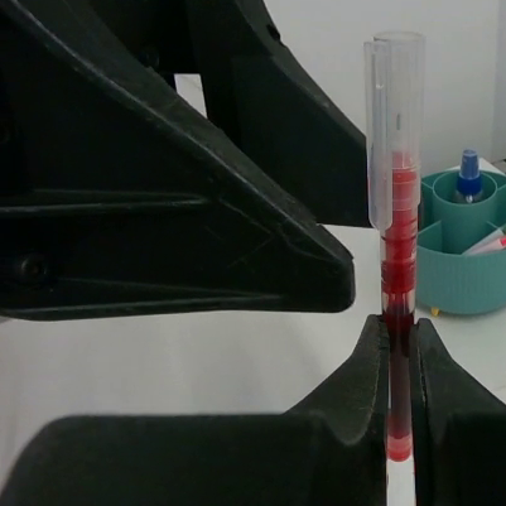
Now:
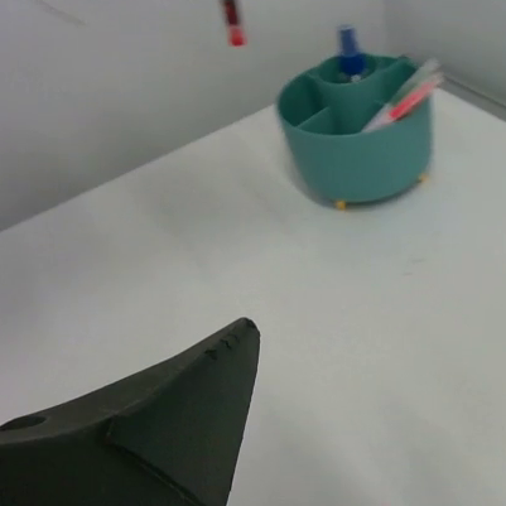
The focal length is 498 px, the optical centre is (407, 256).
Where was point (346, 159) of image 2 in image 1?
[451, 275]
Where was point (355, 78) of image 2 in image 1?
[470, 199]
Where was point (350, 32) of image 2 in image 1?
[473, 158]
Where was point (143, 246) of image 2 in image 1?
[245, 322]
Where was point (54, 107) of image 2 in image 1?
hidden
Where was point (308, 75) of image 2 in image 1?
[423, 183]
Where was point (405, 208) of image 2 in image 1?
[499, 326]
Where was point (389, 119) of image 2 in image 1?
[499, 246]
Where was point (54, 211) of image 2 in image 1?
hidden
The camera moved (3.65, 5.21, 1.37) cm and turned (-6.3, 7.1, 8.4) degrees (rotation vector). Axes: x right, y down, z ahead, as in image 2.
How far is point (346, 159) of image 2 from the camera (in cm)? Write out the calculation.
Same point in image 1: (451, 275)
Lens distortion: small
Without the rotation = (451, 275) rotated by (6.3, -7.1, -8.4) degrees = (388, 218)
Parallax in y = 218 - 159 = 59 px
Pixels from centre = 218 - 256 = -38 px
Depth = (focal length * move down - pixels from centre * move ahead) / parallax = (498 * 5.21 - (-38) * 1.37) / 59 = (2594.58 - (-52.06)) / 59 = 2646.64 / 59 = 44.9 cm
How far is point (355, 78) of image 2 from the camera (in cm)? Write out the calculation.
Same point in image 1: (470, 199)
Lens distortion: small
Without the rotation = (470, 199) rotated by (6.3, -7.1, -8.4) degrees = (396, 139)
Parallax in y = 139 - 78 = 61 px
Pixels from centre = 139 - 256 = -117 px
Depth = (focal length * move down - pixels from centre * move ahead) / parallax = (498 * 5.21 - (-117) * 1.37) / 61 = (2594.58 - (-160.29)) / 61 = 2754.87 / 61 = 45.2 cm
